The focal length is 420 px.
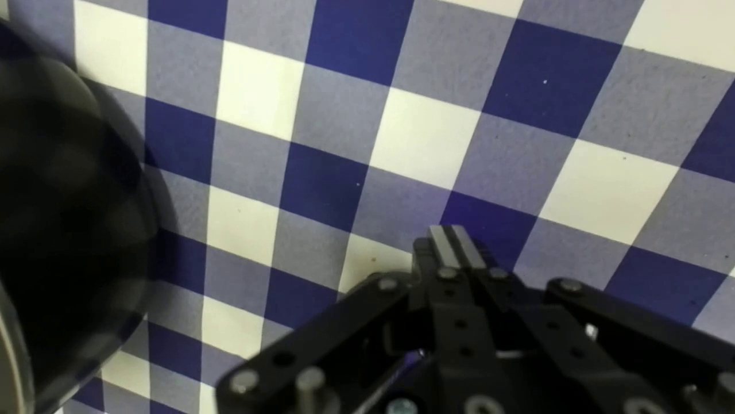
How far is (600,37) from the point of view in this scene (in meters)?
0.176

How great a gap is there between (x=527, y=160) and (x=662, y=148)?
0.184 feet

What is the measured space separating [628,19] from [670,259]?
11.4 cm

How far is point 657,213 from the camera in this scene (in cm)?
19.7

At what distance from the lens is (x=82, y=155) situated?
206 millimetres

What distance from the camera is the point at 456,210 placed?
220mm

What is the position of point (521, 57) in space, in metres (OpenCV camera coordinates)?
(0.068, -0.067, 0.186)

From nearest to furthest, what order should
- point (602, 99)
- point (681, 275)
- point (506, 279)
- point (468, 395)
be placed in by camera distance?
point (468, 395) → point (506, 279) → point (602, 99) → point (681, 275)

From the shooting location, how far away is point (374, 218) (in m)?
0.234

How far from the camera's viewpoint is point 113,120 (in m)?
0.250

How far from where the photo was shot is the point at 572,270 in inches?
8.56

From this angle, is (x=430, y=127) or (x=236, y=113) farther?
(x=236, y=113)

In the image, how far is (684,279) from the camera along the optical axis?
0.206 metres

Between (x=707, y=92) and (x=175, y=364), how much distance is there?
14.26 inches

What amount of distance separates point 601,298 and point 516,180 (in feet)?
0.319

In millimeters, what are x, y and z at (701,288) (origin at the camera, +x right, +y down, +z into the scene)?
(163, 39, 205)

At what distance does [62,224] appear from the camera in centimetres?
19.0

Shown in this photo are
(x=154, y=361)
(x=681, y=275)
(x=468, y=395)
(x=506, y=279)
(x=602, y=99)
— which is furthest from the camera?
(x=154, y=361)

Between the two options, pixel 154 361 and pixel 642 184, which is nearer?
pixel 642 184

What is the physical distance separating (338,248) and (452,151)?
0.087 metres

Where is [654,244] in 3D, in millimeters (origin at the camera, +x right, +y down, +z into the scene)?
(138, 17, 203)
